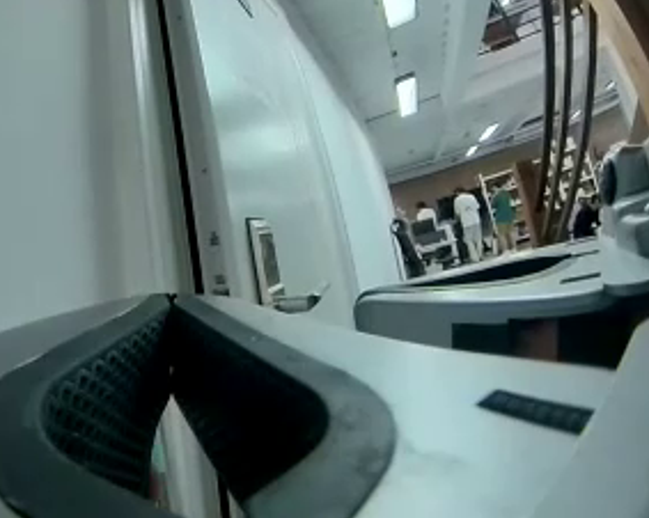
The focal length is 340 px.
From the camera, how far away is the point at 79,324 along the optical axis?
3.16 inches

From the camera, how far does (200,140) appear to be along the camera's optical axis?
18.22 inches

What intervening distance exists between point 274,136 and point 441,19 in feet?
10.645

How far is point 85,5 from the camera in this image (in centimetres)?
27.7

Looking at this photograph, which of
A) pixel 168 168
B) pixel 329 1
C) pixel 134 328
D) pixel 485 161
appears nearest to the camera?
pixel 134 328

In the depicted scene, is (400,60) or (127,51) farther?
(400,60)

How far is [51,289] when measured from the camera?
0.810 feet

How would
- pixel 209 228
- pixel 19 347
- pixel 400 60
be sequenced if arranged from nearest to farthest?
pixel 19 347
pixel 209 228
pixel 400 60

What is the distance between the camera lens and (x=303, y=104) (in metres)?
1.322

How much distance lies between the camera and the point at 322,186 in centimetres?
130.9

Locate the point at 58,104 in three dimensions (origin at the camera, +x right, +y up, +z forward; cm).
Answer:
(-25.9, 14.3, 24.9)

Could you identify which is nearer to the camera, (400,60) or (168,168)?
(168,168)

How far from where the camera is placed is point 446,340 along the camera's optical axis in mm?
150

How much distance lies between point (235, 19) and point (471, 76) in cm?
456.8

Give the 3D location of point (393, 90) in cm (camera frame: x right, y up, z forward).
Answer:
(103.8, 212.2, 448.2)

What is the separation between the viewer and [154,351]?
0.099 meters

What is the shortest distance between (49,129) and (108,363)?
0.974 ft

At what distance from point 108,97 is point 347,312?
111.0cm

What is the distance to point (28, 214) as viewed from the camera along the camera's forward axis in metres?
0.222

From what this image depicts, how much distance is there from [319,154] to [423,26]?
8.517 feet

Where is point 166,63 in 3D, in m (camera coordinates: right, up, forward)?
(-0.252, 0.329, 0.480)

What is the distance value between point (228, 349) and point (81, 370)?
0.119ft
